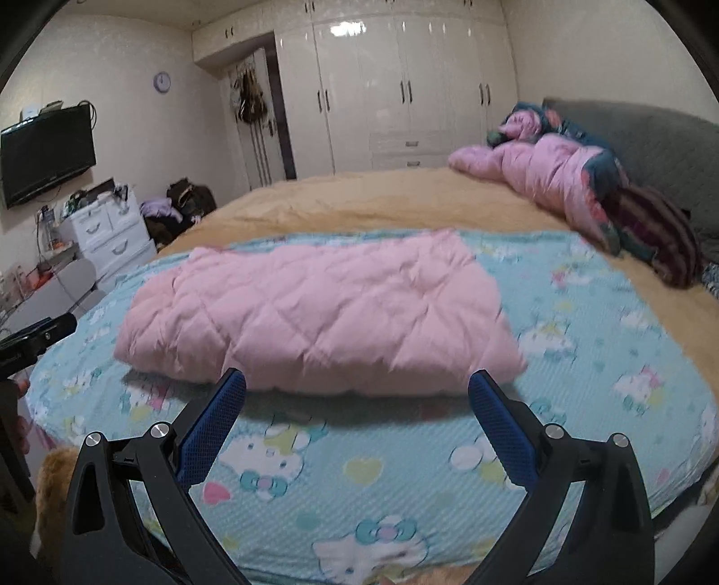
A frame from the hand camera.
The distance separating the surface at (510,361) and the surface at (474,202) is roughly 84.6 cm.
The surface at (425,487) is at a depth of 19.3 cm.
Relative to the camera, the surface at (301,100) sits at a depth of 219.1 cm.
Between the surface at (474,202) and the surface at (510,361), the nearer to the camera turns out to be the surface at (510,361).
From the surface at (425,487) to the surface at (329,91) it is 290.9 cm.
